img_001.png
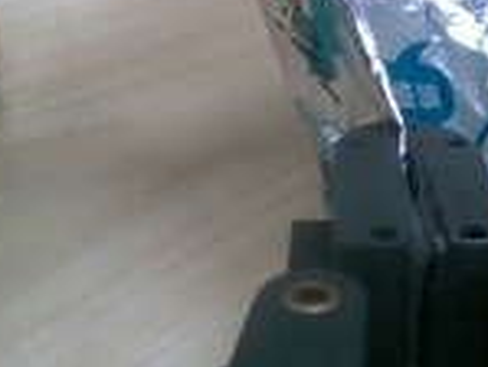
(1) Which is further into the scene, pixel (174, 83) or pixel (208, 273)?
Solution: pixel (174, 83)
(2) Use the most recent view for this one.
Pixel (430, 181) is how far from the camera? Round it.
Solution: 0.09 metres
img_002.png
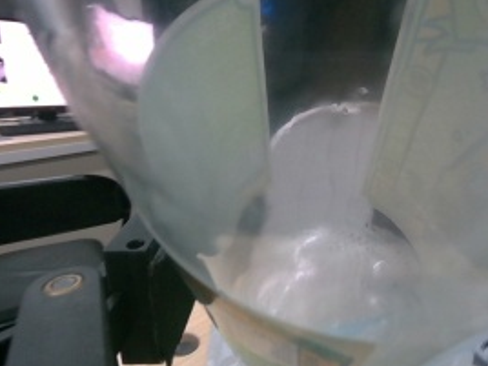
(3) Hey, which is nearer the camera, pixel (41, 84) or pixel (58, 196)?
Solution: pixel (58, 196)
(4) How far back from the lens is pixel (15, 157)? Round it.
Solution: 1.47 metres
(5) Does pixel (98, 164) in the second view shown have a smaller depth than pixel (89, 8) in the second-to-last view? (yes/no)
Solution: no
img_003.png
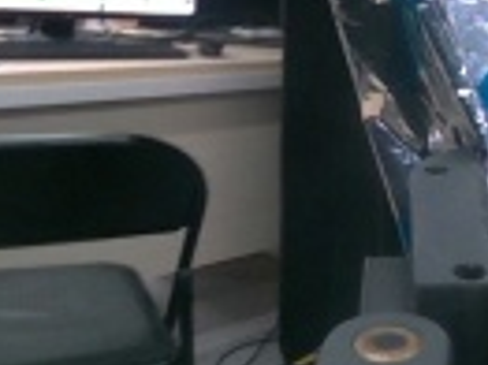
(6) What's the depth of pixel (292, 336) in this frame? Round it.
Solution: 1.90 metres
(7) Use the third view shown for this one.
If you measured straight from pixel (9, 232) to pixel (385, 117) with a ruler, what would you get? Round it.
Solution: 1.06 metres
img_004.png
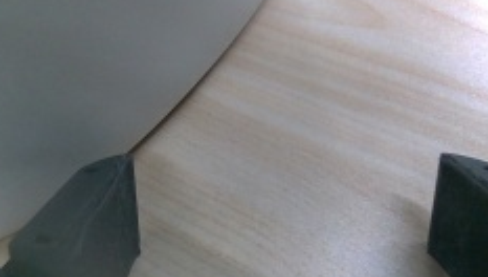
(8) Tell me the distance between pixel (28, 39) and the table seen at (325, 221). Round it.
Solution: 0.08 metres
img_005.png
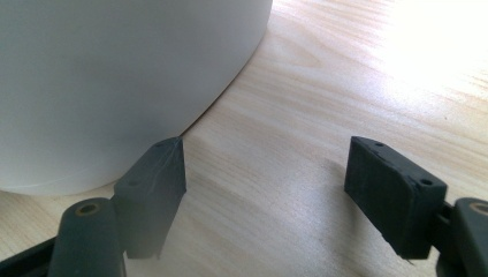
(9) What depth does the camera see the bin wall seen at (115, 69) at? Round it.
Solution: 0.09 metres
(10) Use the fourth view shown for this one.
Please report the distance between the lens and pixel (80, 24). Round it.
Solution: 0.10 metres
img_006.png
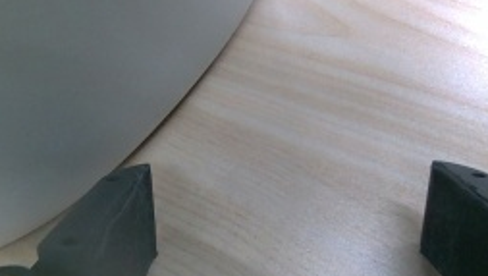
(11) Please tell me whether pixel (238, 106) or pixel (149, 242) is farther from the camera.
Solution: pixel (238, 106)
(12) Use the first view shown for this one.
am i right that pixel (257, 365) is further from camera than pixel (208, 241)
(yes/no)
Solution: no
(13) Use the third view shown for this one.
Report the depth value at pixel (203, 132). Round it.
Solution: 1.92 metres
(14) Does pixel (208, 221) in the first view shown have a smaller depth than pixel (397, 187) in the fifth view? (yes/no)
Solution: no
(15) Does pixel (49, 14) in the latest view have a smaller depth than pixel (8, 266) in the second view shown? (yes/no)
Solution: yes
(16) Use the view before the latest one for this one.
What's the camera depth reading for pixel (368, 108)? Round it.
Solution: 0.13 metres
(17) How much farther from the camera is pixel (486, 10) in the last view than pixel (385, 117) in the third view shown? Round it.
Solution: 0.03 metres
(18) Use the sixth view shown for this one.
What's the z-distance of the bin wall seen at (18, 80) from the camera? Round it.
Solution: 0.10 metres
